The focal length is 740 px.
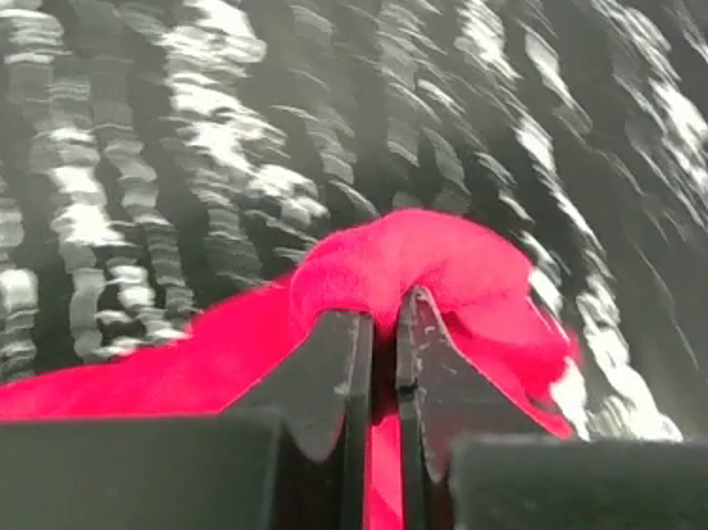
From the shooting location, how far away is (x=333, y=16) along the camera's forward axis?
1.829ft

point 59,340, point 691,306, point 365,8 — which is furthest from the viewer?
point 365,8

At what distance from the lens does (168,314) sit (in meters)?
0.488

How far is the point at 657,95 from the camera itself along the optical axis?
561 mm

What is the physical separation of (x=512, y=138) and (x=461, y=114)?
0.139ft

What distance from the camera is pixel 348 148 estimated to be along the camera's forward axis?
20.82 inches

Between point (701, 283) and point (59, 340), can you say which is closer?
point (59, 340)

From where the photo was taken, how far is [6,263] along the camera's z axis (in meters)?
0.489

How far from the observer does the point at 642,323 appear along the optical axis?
509 mm

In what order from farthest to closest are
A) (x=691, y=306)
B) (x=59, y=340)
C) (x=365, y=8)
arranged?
(x=365, y=8)
(x=691, y=306)
(x=59, y=340)

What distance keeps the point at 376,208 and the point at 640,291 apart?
0.648 feet

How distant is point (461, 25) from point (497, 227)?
16.9 centimetres

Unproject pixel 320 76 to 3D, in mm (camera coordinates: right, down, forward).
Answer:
(-25, -141, 543)

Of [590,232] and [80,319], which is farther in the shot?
[590,232]

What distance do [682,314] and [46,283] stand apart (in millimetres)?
433

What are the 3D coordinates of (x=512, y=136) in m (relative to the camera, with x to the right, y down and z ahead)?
(0.119, -0.096, 0.541)

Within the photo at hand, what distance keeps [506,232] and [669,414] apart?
0.540 feet

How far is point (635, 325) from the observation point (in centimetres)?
50.8

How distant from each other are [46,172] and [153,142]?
7.3cm

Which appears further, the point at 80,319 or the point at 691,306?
the point at 691,306

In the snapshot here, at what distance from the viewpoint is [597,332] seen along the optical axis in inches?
19.88

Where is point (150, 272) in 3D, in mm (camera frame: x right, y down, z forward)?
(-133, 4, 494)

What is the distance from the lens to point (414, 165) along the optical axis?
529 mm
